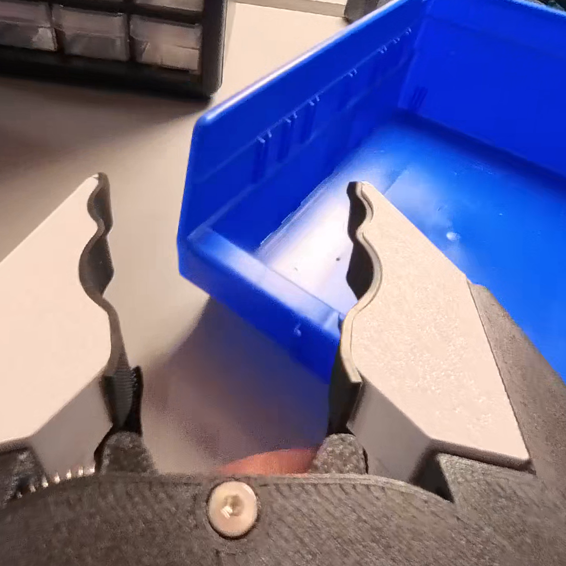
Between pixel <105, 513> and the grey tabletop @ <58, 141>, which is further from where the shot was taken? Format: JSON
Answer:
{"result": "grey tabletop @ <58, 141>"}
Give me the depth of pixel <259, 533>. Measure in millimetres. A rough figure will do. Format: JSON
Answer:
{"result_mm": 54}
Find the depth of pixel <378, 378>. Measure in millimetres. A rough figure will do. Format: JSON
Answer:
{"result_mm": 76}
Kindly provide the distance between the blue plastic bin @ <493, 163> and the grey tabletop @ <58, 141>. Measure in millimetres. A rough figure will do. Format: JSON
Answer:
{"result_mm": 333}
Distance from pixel <309, 389> to pixel <105, 513> in millimetres? A rough figure will do. Format: JSON
Answer:
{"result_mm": 161}
am i right that pixel <289, 30> is further from camera than the blue plastic bin @ <493, 163>
Format: JSON
Answer:
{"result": true}
So how far is pixel <289, 30> from pixel <220, 129> in millimetres? A rough figure will do. Format: JSON
Answer:
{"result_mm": 372}
